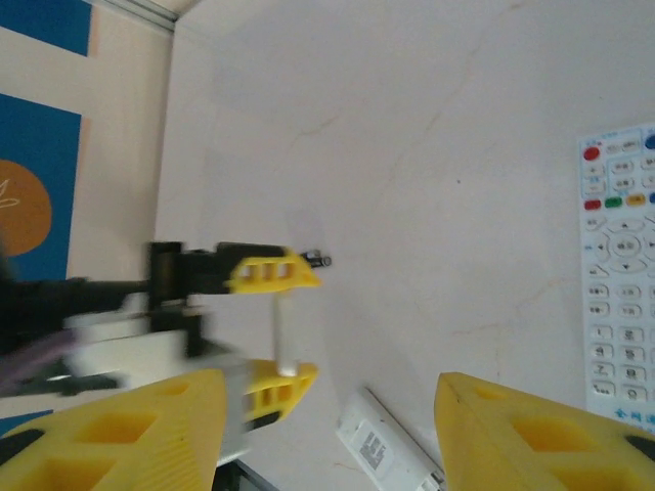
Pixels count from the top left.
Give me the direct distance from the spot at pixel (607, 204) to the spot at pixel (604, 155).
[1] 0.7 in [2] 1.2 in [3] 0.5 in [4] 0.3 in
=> 2
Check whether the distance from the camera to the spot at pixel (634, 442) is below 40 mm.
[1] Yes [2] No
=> 2
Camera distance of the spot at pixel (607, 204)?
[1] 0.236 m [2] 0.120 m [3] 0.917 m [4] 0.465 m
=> 1
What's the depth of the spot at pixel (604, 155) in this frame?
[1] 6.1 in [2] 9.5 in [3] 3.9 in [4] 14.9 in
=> 2
